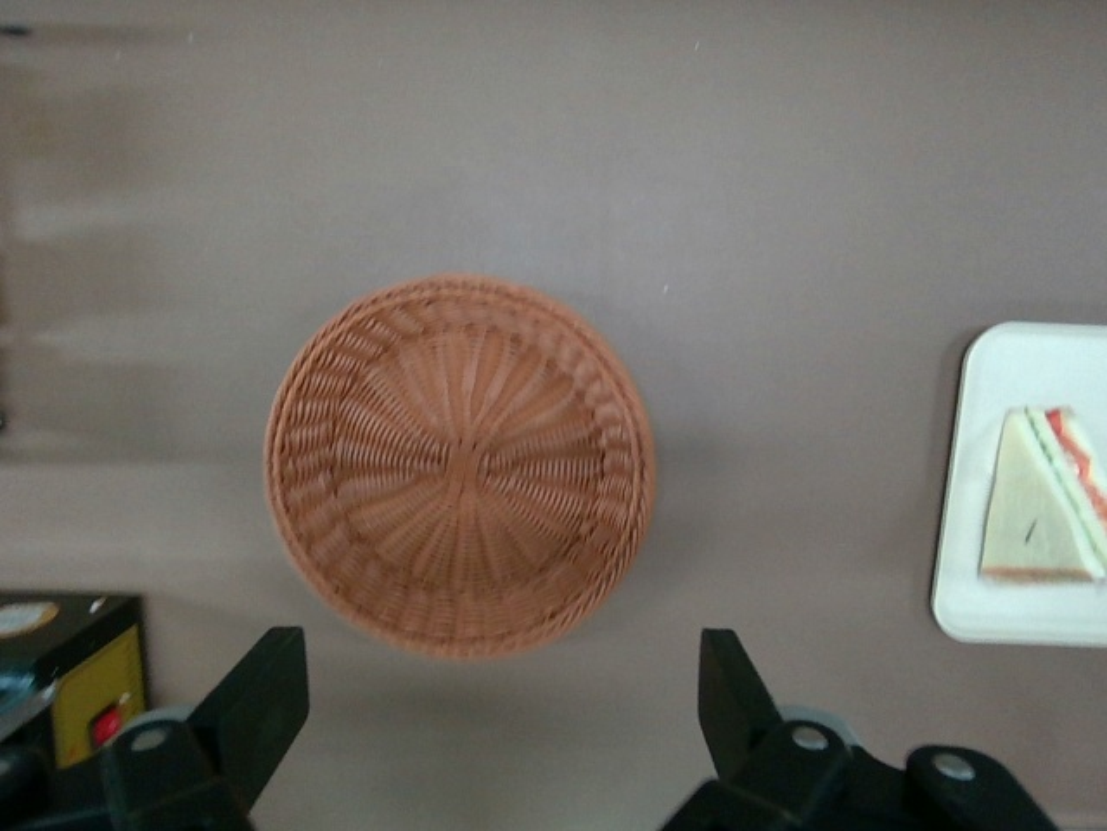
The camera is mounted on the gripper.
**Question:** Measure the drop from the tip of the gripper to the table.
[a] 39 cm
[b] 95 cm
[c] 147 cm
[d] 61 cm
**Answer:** a

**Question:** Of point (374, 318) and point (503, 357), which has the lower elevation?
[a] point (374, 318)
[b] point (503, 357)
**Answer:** b

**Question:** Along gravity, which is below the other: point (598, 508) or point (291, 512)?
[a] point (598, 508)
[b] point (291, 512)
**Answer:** a

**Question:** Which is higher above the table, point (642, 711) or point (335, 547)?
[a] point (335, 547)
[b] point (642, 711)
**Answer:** a

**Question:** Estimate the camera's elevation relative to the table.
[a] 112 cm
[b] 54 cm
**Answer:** b

